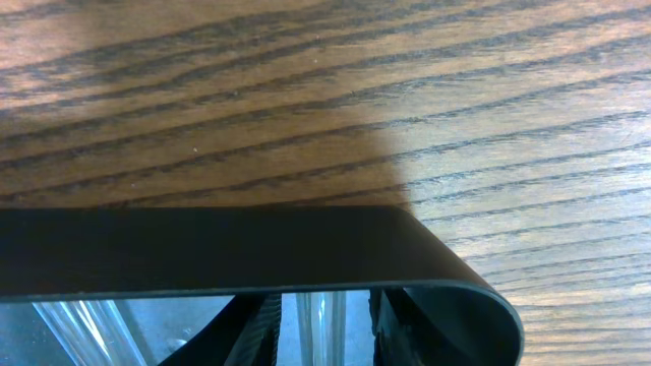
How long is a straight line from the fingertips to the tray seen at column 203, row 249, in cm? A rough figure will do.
Around 4 cm, I'd say.
